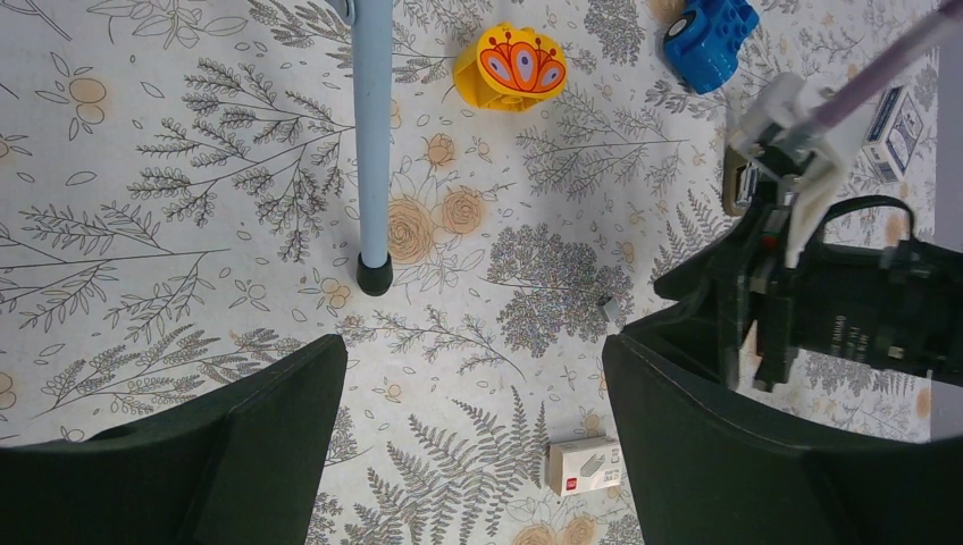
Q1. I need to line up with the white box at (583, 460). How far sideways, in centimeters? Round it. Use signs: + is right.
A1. 7

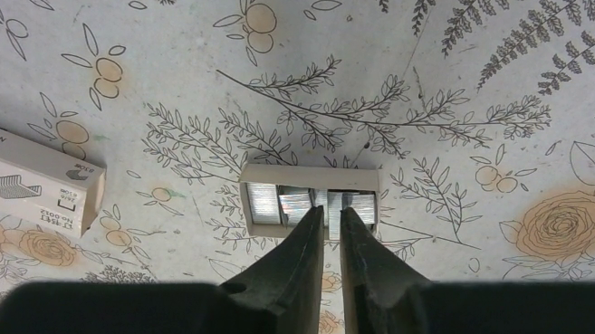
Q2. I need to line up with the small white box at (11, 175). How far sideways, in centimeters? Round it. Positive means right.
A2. -13

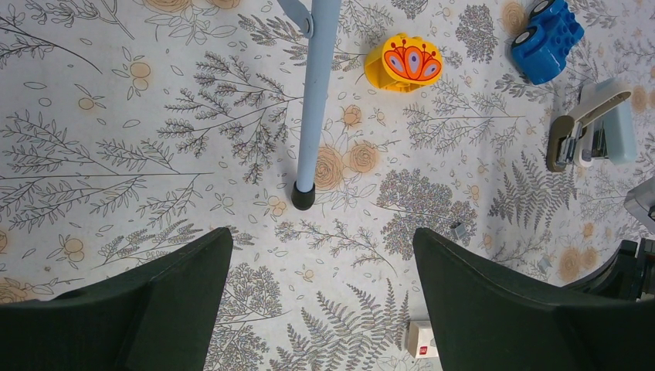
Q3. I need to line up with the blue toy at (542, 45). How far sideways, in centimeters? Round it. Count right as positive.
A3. 23

